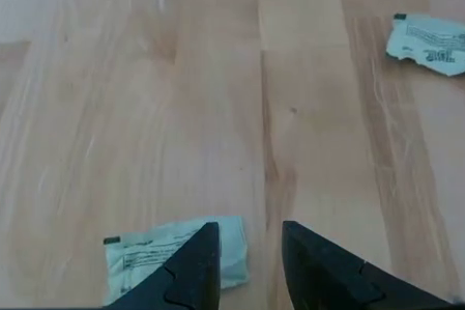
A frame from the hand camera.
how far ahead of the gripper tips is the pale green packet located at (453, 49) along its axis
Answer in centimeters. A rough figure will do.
About 8 cm, forward only.
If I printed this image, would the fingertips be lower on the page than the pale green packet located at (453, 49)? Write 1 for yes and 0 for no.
1.
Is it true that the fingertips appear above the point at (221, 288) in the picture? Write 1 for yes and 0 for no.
1.
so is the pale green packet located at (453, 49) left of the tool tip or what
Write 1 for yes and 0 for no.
0
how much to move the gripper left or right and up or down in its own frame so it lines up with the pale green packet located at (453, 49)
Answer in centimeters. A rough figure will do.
Move the gripper 11 cm right and 6 cm up.
